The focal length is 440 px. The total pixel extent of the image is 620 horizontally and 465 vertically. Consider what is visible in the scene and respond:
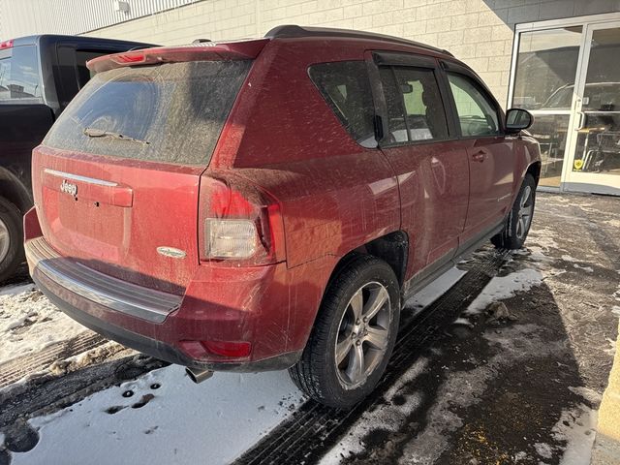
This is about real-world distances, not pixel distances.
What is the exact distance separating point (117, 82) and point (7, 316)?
2.12 meters

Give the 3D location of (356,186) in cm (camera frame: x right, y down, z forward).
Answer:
(22, -22, 205)

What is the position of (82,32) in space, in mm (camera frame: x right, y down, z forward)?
(-9614, -8466, 18547)

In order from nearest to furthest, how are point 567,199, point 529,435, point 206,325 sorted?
point 206,325, point 529,435, point 567,199

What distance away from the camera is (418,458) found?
2.00 metres

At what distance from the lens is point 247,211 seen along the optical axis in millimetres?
1644

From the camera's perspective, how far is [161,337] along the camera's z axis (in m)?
1.78

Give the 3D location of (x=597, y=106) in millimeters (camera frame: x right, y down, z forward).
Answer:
(4862, -2140, 7418)

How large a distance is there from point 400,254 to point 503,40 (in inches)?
274

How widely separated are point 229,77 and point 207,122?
9.1 inches

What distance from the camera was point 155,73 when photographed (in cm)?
207

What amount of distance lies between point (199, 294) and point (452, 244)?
79.8 inches

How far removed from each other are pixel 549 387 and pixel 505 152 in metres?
2.07

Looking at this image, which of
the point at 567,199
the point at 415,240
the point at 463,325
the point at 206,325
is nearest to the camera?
the point at 206,325

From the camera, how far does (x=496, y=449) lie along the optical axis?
2.07 meters

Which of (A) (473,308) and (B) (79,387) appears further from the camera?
(A) (473,308)

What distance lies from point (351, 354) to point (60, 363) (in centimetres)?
176

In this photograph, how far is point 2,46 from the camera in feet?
14.3

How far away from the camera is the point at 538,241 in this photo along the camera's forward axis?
5.24 m

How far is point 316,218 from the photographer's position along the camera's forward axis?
1.84m

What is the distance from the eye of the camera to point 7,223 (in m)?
3.70

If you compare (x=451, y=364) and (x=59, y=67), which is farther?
(x=59, y=67)

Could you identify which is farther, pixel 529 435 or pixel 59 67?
pixel 59 67
